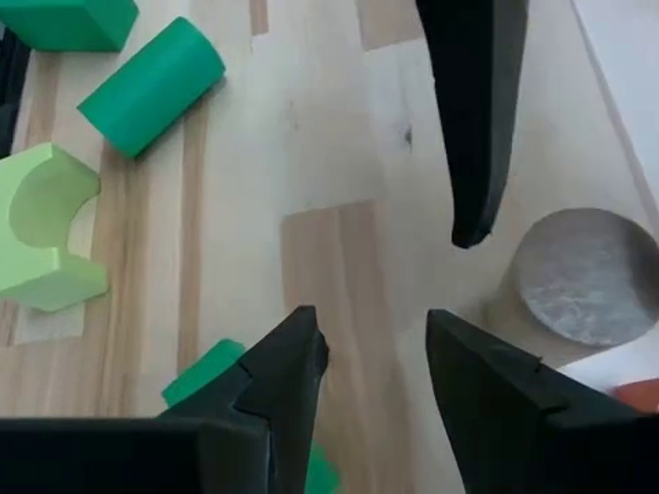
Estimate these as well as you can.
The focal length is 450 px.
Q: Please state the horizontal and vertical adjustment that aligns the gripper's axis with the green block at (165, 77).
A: left by 8.2cm / up by 5.8cm
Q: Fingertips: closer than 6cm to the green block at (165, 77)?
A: no
